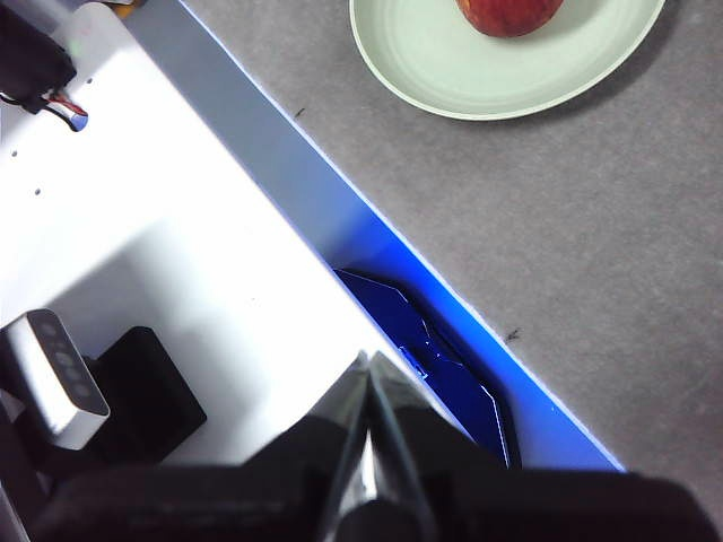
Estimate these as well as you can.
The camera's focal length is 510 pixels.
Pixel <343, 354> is 0.0 in above the table.
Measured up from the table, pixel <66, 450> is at 3.8 in.
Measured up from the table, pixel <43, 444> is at 4.3 in.
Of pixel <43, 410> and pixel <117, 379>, pixel <117, 379> is lower.
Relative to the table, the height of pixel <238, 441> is 0.0 in.
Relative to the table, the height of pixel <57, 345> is 4.0 in.
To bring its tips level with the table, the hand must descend 7.3 in.
